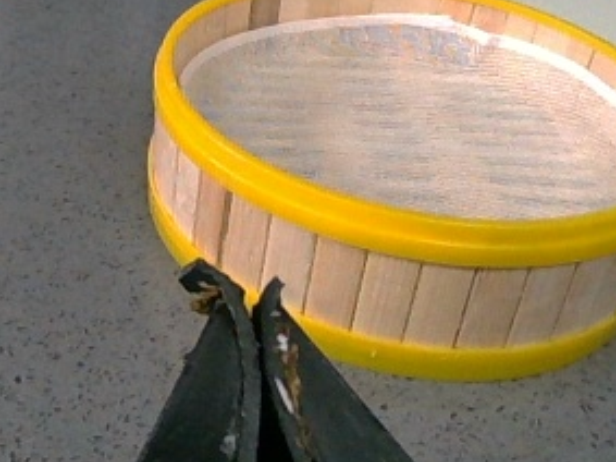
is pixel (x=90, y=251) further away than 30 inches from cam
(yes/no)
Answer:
no
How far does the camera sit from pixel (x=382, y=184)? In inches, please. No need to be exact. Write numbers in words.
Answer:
fourteen inches
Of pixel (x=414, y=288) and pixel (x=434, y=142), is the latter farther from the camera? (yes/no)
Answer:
yes
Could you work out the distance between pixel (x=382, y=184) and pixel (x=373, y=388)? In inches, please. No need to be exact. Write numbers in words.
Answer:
four inches
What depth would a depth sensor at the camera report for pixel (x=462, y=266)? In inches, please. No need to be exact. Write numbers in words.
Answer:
twelve inches
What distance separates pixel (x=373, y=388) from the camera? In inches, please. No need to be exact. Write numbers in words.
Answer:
twelve inches
